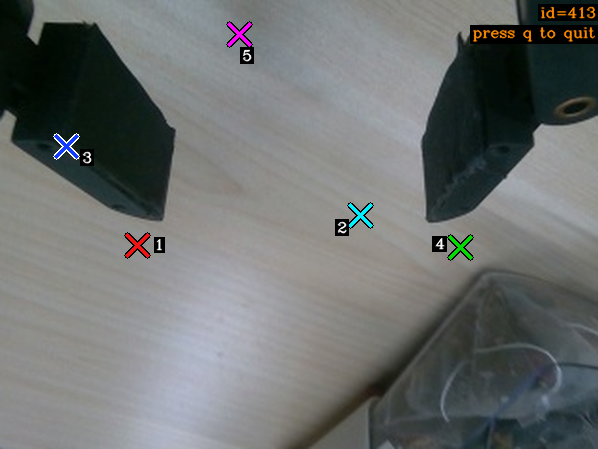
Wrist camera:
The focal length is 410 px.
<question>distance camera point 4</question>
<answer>18.2 cm</answer>
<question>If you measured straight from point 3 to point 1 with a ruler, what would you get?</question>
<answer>14.4 cm</answer>
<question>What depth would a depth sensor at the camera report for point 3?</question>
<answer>7.0 cm</answer>
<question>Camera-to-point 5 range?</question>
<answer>14.0 cm</answer>
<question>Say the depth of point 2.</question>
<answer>17.8 cm</answer>
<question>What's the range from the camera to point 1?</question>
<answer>20.6 cm</answer>
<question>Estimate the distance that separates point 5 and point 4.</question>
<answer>12.8 cm</answer>
